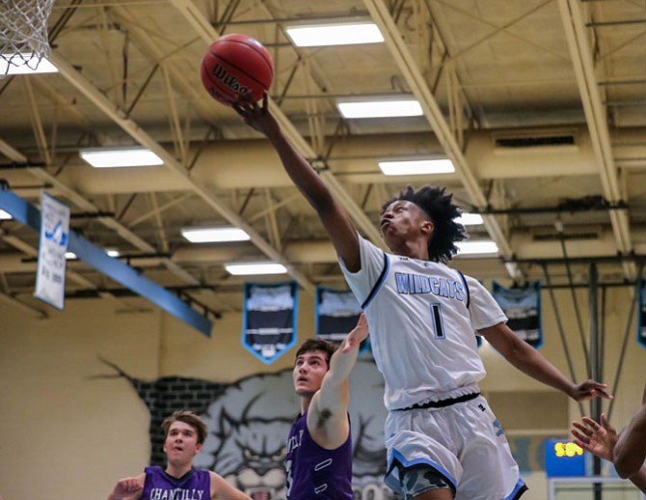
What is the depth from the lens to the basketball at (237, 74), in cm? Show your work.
Edges: (200, 69), (274, 69)
Physical size parallel to the image plane ≈ 30.1 cm
Apparent size = 274 − 200 = 74 px
Focal length ≈ 1170 px
Distance = focal length × physical size ÷ apparent size = 1170 × 30.1 ÷ 74 = 475.9 cm
